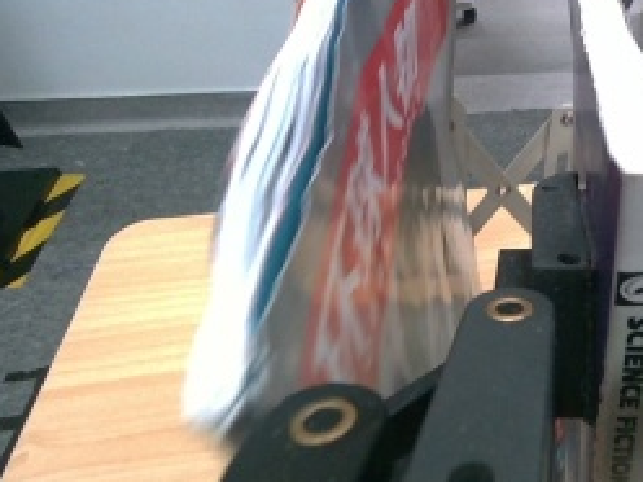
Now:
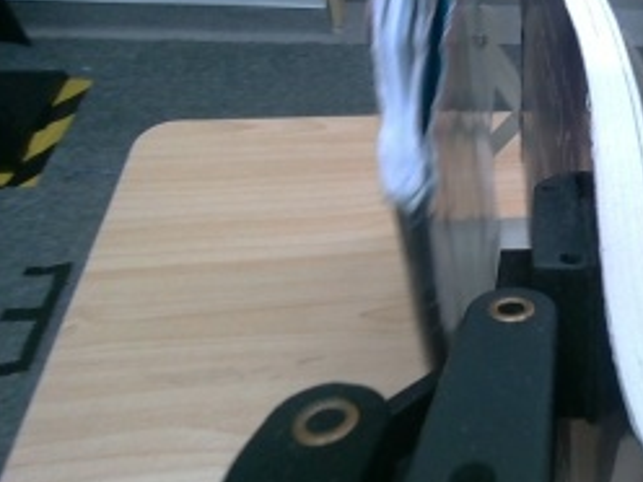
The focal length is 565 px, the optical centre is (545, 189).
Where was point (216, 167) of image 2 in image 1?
[188, 265]
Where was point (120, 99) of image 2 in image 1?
[112, 192]
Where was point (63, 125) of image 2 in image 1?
[54, 222]
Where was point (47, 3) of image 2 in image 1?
[43, 103]
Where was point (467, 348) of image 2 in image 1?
on the gripper
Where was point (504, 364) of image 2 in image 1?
on the gripper
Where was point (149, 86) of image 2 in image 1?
[141, 177]
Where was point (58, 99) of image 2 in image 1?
[50, 196]
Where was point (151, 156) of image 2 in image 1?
[122, 259]
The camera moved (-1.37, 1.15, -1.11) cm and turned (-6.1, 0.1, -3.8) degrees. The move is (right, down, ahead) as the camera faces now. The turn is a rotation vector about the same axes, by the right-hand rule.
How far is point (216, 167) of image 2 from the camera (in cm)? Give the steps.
Match in image 1: (188, 265)
Lens distortion: small
Corrected for the turn = (188, 265) rotated by (6.1, -0.1, 3.8) degrees = (187, 181)
Parallax in x = 187 − 216 = -29 px
Pixels from centre = 187 − 545 = -358 px
Depth = (focal length × move right − pixels from centre × move ahead) / parallax = (565 × (-1.37) − (-358) × (-1.11)) / (-29) = (-774.05 − 397.38) / (-29) = -1171.43 / (-29) = 40.4 cm
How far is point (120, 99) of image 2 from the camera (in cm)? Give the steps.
Match in image 1: (112, 192)
Lens distortion: small
Corrected for the turn = (112, 192) rotated by (6.1, -0.1, 3.8) degrees = (110, 103)
Parallax in x = 110 − 120 = -10 px
Pixels from centre = 110 − 545 = -435 px
Depth = (focal length × move right − pixels from centre × move ahead) / parallax = (565 × (-1.37) − (-435) × (-1.11)) / (-10) = (-774.05 − 482.85) / (-10) = -1256.9 / (-10) = 125.7 cm
